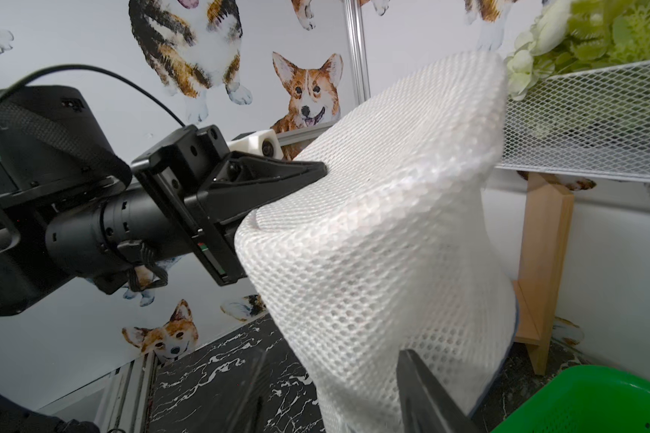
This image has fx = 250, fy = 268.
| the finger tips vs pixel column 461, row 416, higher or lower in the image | higher |
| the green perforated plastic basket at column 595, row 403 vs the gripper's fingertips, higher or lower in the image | lower |
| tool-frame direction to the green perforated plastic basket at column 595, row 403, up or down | down |
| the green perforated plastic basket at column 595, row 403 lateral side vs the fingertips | right |
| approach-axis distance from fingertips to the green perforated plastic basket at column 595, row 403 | 132 mm |
